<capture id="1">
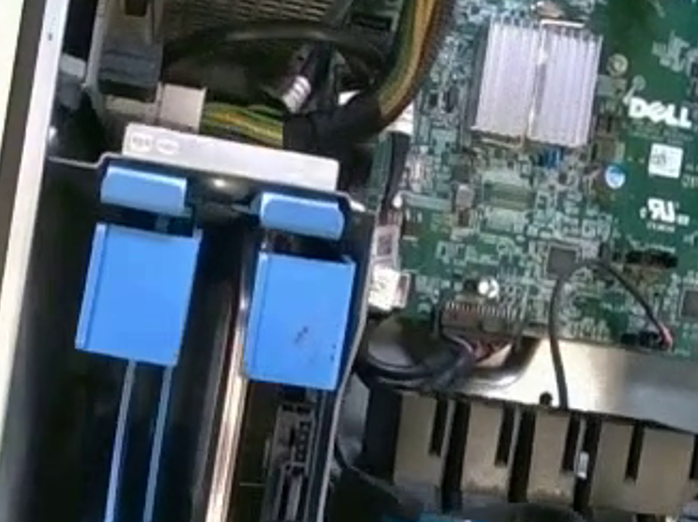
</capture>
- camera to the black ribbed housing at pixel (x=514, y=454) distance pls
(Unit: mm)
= 256
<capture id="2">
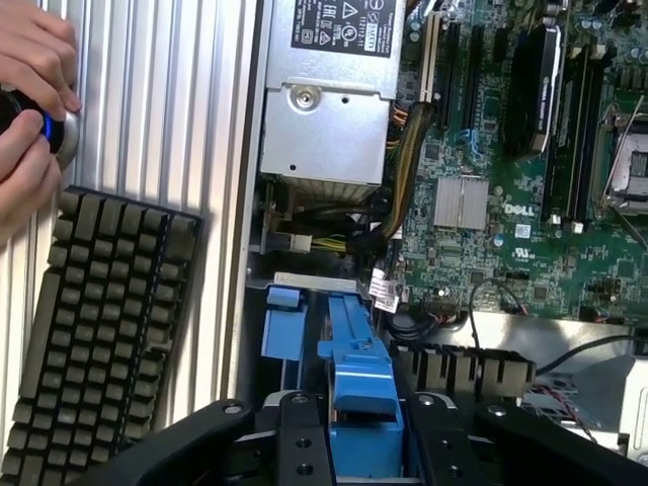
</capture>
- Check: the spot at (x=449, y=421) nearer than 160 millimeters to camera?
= Yes
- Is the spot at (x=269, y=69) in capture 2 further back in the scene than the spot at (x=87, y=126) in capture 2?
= No
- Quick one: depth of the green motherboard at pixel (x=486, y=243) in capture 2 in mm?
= 353
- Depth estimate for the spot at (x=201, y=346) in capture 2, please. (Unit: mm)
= 379
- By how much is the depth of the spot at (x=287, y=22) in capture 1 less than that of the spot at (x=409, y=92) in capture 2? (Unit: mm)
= 116
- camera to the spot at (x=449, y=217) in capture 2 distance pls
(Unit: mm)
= 345
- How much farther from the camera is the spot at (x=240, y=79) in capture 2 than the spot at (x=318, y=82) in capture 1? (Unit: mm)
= 54
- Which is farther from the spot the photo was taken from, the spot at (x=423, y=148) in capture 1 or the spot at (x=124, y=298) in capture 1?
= spot at (x=423, y=148) in capture 1
